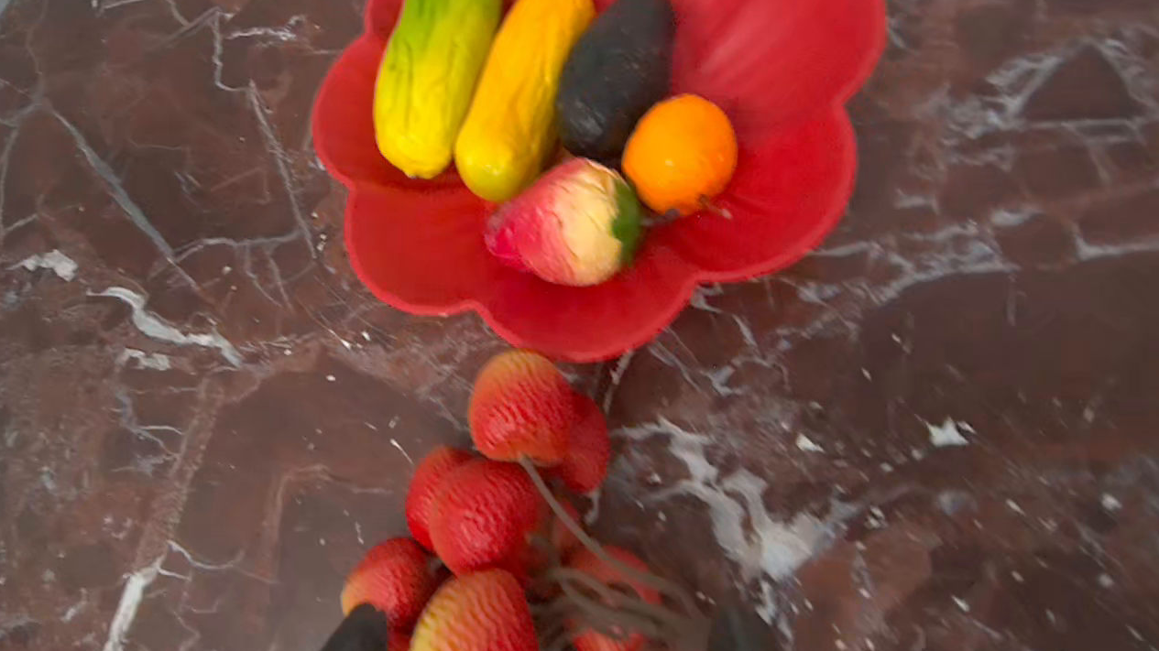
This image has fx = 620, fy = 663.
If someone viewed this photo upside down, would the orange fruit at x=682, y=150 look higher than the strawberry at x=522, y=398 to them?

no

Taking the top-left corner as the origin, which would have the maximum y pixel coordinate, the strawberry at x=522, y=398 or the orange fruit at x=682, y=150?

the strawberry

